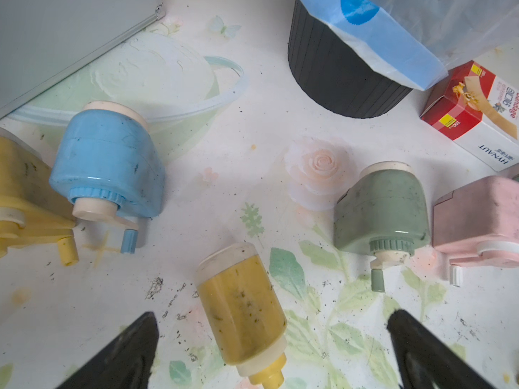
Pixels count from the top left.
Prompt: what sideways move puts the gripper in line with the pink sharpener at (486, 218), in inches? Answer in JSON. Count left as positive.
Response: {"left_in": -7.7}

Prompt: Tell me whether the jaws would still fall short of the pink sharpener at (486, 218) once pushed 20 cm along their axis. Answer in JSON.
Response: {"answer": false}

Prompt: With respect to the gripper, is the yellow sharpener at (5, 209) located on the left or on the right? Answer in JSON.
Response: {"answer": "left"}

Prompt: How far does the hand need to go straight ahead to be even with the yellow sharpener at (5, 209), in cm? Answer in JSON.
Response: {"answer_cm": 7.0}

